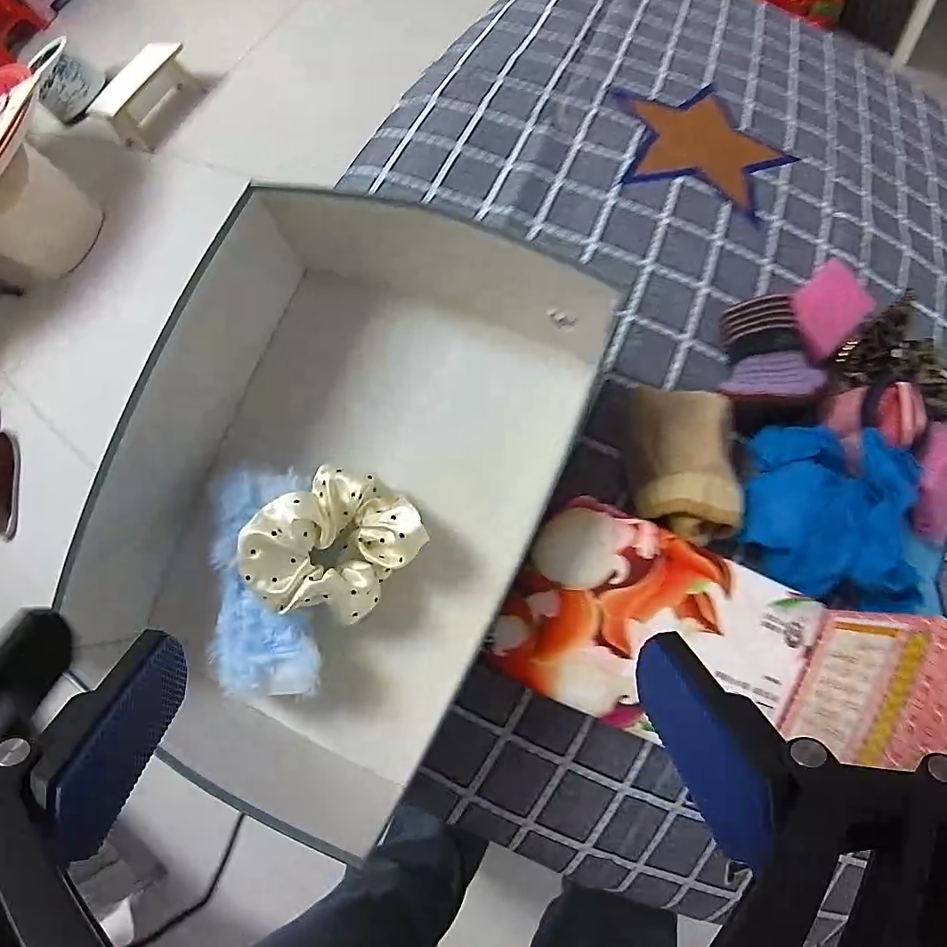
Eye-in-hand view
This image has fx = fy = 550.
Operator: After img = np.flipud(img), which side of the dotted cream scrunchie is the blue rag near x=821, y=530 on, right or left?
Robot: Right.
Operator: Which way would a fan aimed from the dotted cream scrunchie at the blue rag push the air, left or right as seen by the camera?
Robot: Right.
